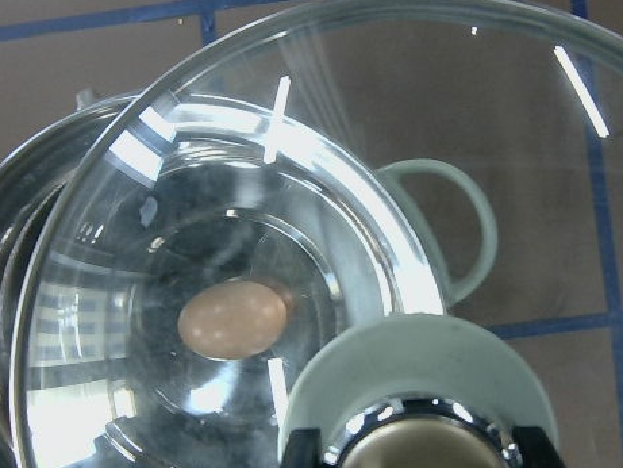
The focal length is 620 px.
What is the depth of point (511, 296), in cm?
41.2
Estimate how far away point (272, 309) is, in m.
0.286
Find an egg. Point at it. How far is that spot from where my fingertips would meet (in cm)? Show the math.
Where the fingertips would meet: at (415, 463), depth ≈ 16.0 cm
Egg: at (234, 319), depth ≈ 27.5 cm
Forward = object depth - fingertip depth = 27.5 - 16.0 = 11.5 cm
Right of the fingertips ≈ -7.2 cm
Down from the fingertips ≈ -2.0 cm
Distance = sqrt(forward^2 + right^2 + down^2) = sqrt(11.5^2 + (-7.2)^2 + (-2.0)^2) = 13.7 cm
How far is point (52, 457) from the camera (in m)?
0.205
